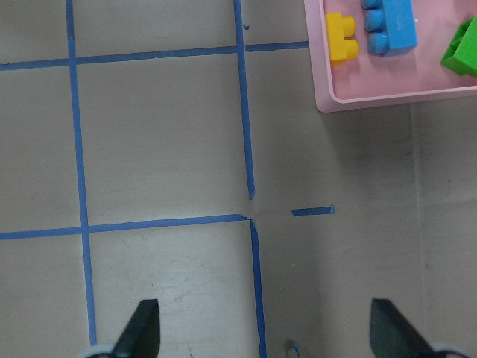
**Which way is the yellow block from the fingertips, left or right, and how far? Reply in plain English.**
To be in line with the yellow block, the fingertips should slide 118 mm right.

**In the gripper's own coordinates, how far up or down is the yellow block from its approach axis? Reply in plain English.**
Looking through the wrist camera, the vertical separation between the gripper's forward line and the yellow block is 225 mm up.

**What distance along the pointing axis separates the jaws from the yellow block? Reply in plain English.**
The fingertips would draw level with the yellow block after a forward move of 329 mm.

